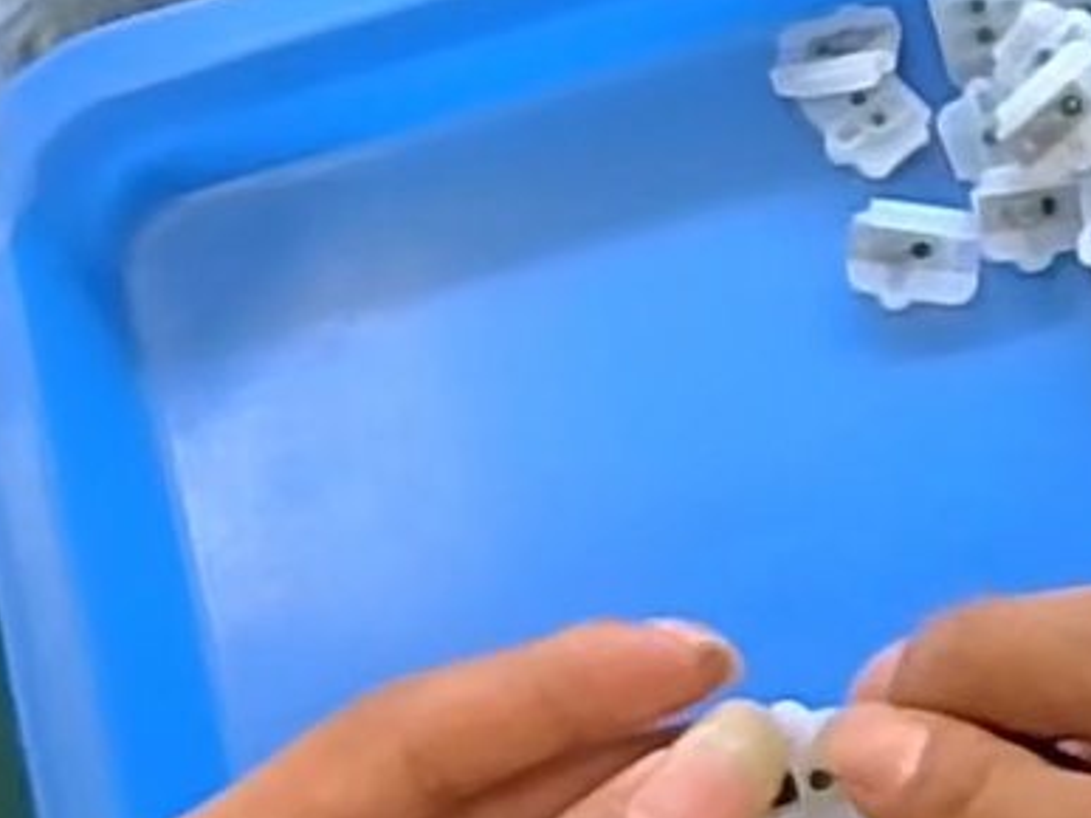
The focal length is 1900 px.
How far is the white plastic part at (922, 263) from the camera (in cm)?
31.6
